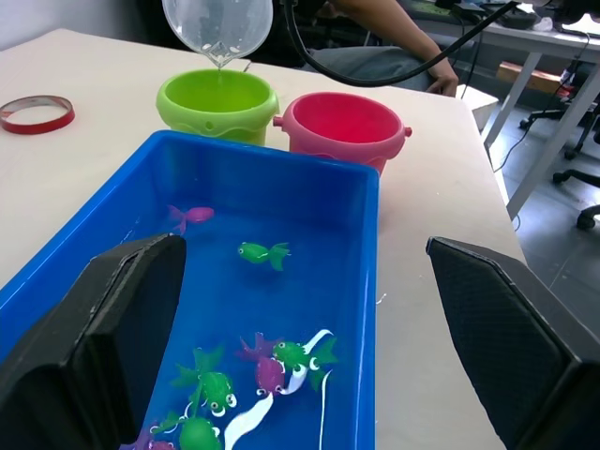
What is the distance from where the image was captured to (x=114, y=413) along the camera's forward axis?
0.062 m

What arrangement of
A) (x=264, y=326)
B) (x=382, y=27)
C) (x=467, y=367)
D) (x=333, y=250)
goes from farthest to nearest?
(x=382, y=27), (x=333, y=250), (x=264, y=326), (x=467, y=367)

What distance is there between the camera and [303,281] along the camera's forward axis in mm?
290

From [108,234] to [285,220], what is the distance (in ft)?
0.485

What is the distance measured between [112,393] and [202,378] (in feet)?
0.571

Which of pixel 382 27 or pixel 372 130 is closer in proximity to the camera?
pixel 372 130

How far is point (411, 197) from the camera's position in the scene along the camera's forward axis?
42.5 centimetres

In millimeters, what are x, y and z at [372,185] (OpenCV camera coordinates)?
(59, -32, 298)

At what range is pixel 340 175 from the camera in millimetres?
312

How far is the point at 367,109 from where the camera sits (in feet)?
1.265

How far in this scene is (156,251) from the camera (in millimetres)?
76

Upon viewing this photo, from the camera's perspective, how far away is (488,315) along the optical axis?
7.2 centimetres

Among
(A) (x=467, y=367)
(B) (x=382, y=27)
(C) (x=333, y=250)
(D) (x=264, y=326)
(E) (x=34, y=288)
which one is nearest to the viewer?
(A) (x=467, y=367)

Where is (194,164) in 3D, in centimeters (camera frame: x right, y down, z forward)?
(-9.3, -5.3, 32.8)

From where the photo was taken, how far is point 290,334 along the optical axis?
249mm

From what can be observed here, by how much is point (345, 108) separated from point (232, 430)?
313mm

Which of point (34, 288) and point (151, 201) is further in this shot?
point (151, 201)

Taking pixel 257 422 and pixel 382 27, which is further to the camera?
pixel 382 27

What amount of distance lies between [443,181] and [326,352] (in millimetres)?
304

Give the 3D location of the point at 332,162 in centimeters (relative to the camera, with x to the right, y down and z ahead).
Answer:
(2.8, -5.2, 31.1)

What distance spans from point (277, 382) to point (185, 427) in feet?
0.185

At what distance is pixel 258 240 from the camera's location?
12.66 inches
